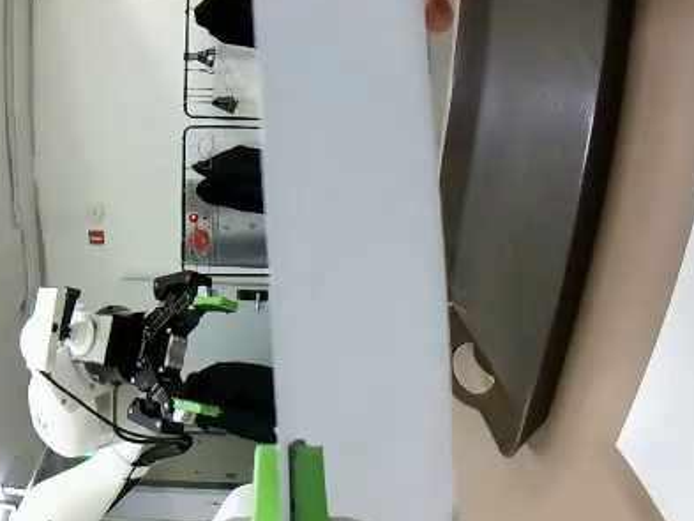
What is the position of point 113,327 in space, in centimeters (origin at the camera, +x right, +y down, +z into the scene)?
(-21.9, 6.3, 57.1)

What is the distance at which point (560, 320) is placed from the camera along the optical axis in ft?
1.39

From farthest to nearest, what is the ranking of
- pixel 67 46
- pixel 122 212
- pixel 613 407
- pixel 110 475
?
pixel 122 212, pixel 67 46, pixel 110 475, pixel 613 407

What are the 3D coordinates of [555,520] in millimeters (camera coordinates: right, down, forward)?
(161, 193, 438)

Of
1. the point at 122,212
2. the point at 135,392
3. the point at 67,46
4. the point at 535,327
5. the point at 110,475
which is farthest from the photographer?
the point at 122,212

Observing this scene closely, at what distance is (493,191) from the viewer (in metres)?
0.59

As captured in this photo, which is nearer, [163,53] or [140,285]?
[163,53]

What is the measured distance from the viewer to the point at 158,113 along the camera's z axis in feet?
12.68

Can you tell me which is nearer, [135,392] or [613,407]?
[613,407]

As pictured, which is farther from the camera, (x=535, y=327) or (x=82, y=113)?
(x=82, y=113)

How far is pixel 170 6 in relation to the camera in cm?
358.4

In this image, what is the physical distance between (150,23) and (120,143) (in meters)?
0.82

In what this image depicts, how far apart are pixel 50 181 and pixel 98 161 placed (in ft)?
1.26

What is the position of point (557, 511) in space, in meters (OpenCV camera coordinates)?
(0.162, 0.186, 0.438)

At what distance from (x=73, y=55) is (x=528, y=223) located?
3878 millimetres

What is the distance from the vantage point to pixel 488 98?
60.1cm

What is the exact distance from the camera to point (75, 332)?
56.7 centimetres

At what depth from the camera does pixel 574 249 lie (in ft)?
1.33

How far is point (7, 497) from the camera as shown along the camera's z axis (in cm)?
359.1

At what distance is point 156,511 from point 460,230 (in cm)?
448.0

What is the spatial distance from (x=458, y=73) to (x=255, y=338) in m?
4.12

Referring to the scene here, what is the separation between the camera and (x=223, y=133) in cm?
395.8

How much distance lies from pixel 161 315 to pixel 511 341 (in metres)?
0.32
